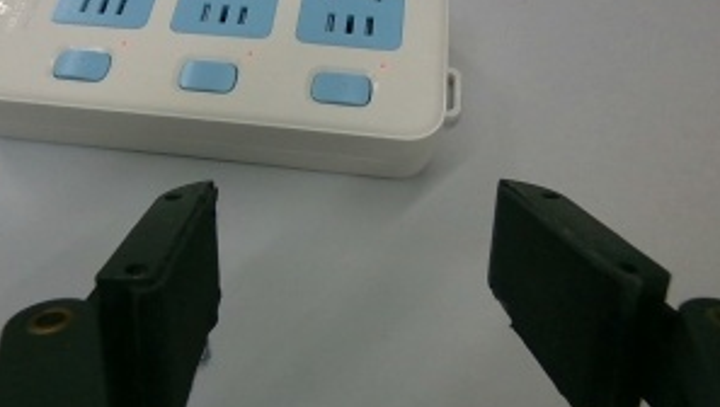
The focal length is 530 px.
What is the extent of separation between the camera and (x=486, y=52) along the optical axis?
0.208 metres

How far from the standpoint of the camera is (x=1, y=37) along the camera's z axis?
0.164 meters

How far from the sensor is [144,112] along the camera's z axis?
15.6 cm

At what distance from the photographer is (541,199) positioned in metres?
0.095

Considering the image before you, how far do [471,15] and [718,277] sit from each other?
0.416 feet

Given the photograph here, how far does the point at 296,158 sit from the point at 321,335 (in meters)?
0.057

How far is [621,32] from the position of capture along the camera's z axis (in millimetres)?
216

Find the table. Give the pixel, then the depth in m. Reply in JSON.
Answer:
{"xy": [650, 73], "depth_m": 0.209}

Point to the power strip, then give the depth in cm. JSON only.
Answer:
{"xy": [200, 49], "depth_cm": 16.4}

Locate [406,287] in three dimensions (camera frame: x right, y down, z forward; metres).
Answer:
(0.014, 0.026, 0.171)

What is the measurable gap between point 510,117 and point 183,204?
0.465ft

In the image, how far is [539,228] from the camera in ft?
0.294

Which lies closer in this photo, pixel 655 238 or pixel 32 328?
pixel 32 328

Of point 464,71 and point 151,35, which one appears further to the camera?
point 464,71

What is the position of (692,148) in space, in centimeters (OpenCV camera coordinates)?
(11.8, -2.0, 19.7)

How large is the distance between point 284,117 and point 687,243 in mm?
138

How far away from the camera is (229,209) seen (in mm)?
177

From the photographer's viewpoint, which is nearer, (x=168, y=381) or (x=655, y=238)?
(x=168, y=381)

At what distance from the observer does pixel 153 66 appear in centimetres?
16.1
